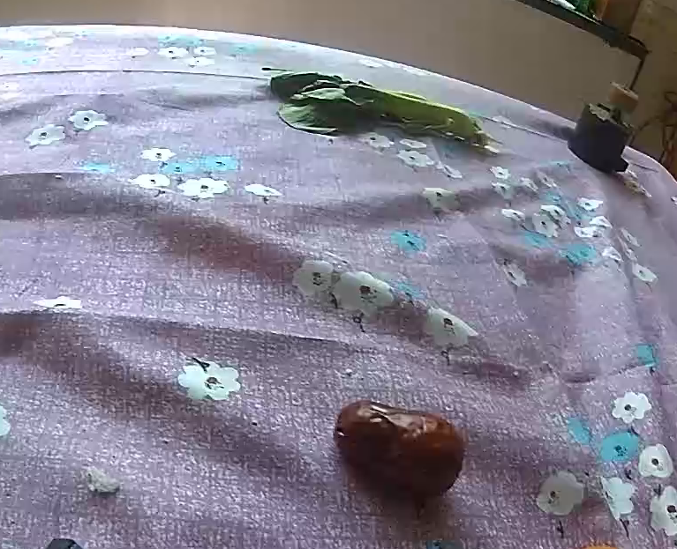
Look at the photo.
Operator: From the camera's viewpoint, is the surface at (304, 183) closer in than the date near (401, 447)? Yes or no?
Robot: No
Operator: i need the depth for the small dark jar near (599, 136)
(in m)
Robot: 0.514 meters, roughly.
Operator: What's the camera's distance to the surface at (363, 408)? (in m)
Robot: Around 0.188 meters.
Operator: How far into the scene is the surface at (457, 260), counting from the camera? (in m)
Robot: The depth is 0.309 meters.
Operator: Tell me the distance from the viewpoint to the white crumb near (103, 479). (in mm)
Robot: Around 159 millimeters.
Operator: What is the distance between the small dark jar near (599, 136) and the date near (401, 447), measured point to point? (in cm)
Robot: Straight line: 47.4 centimeters.
